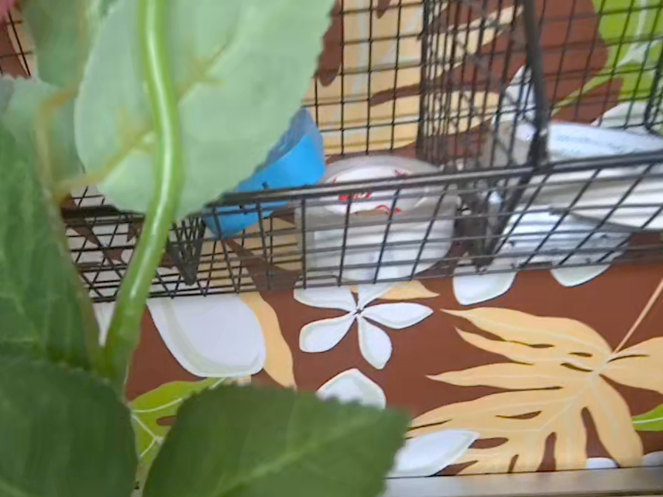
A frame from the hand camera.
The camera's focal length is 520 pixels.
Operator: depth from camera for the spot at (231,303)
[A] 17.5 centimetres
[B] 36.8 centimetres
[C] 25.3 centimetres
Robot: [B] 36.8 centimetres
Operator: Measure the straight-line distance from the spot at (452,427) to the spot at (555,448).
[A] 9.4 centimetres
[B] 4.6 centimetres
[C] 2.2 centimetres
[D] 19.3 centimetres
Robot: [A] 9.4 centimetres
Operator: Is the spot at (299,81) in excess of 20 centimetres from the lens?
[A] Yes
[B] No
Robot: [B] No
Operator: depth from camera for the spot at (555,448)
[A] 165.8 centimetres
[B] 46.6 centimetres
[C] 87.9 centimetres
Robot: [B] 46.6 centimetres
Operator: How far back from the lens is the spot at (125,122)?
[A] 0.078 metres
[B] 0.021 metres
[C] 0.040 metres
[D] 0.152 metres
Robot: [A] 0.078 metres
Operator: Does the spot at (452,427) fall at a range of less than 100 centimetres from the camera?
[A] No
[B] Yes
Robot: [B] Yes
